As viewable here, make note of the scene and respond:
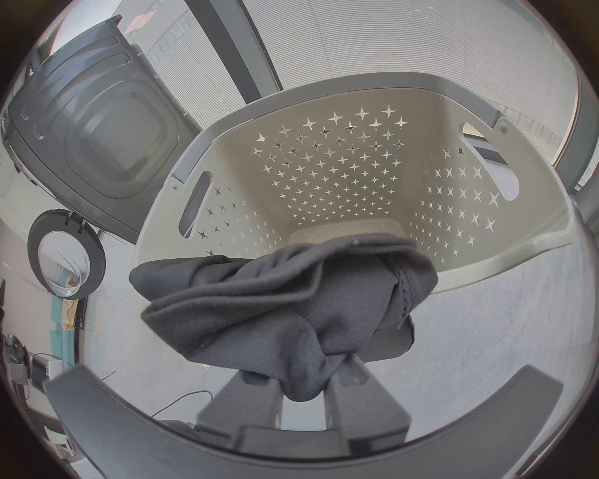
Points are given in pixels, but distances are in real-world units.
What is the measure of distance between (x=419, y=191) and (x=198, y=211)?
35.6 cm

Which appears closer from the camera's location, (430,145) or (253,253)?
(430,145)

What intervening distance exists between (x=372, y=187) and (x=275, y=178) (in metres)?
0.185

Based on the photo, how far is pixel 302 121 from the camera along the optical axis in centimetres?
19.8

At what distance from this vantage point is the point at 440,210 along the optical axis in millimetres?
203

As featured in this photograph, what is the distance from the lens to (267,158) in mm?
251

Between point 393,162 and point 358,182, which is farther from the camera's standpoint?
point 358,182

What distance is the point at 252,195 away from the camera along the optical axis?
29.2 centimetres

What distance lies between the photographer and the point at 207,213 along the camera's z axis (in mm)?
208

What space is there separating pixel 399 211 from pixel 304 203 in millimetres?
210

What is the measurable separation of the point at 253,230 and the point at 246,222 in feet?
0.074

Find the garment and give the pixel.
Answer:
(280,305)

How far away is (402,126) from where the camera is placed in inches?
7.05

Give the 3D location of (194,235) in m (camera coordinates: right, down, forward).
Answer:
(-0.136, -0.004, 0.186)

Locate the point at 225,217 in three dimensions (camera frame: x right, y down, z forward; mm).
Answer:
(-116, -33, 238)

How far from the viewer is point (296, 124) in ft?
0.664

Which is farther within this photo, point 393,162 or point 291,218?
point 291,218

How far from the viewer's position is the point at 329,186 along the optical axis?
29.9 centimetres
